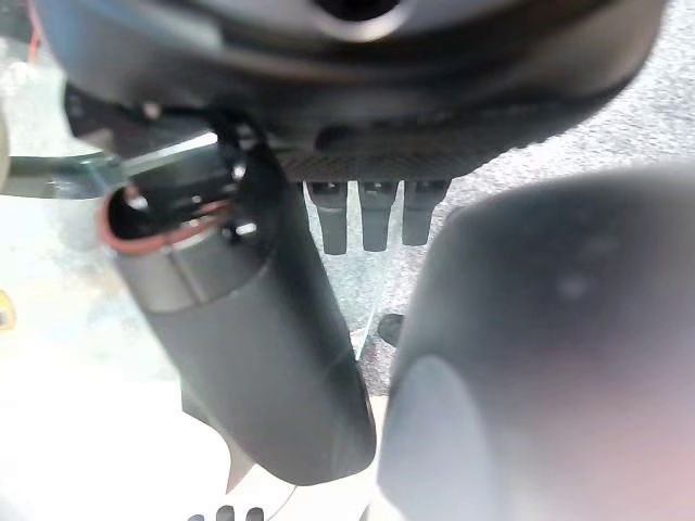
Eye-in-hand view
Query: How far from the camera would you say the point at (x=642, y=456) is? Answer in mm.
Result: About 78 mm.
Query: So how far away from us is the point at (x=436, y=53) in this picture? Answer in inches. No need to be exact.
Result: About 2 in.
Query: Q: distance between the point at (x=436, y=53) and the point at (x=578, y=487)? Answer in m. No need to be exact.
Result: About 0.10 m.
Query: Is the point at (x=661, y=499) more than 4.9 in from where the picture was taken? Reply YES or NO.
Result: NO.
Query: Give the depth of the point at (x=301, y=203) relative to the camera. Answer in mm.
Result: About 74 mm.
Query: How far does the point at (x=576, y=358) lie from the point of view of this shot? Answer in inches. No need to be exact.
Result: About 4 in.
